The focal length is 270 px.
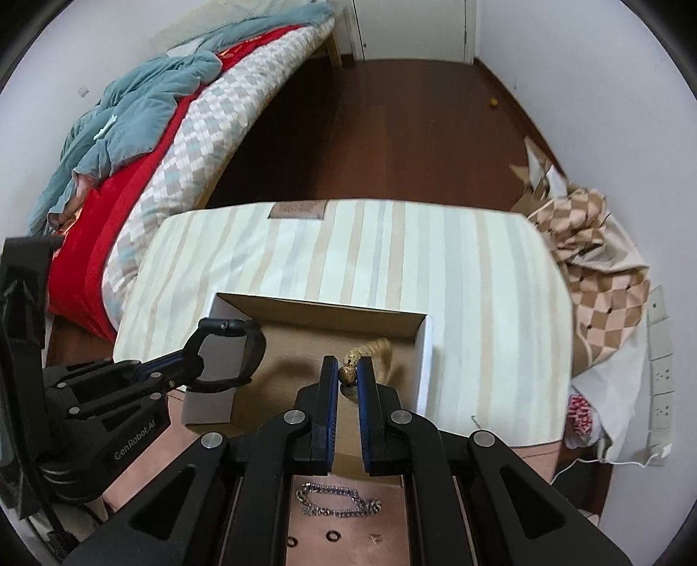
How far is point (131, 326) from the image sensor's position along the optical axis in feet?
0.99

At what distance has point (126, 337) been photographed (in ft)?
0.97

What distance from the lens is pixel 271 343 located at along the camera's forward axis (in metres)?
0.26

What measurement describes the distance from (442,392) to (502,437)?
7.7 cm

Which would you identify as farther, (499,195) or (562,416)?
(499,195)

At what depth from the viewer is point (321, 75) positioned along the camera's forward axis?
141.4 centimetres

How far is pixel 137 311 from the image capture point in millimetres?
309

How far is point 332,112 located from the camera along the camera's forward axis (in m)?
1.15

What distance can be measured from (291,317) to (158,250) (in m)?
0.28

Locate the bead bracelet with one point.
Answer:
[353, 363]

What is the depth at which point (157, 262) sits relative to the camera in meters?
0.34

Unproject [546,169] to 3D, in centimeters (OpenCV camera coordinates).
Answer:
(57.1, -36.3, 54.6)

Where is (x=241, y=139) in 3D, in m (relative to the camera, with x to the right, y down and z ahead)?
(-0.254, -0.374, 0.529)

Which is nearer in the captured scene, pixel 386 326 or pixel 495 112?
pixel 386 326

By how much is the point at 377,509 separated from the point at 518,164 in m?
1.23

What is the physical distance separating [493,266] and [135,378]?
1.075ft

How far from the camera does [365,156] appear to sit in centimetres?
97.6

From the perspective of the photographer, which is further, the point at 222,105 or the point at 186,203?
the point at 222,105
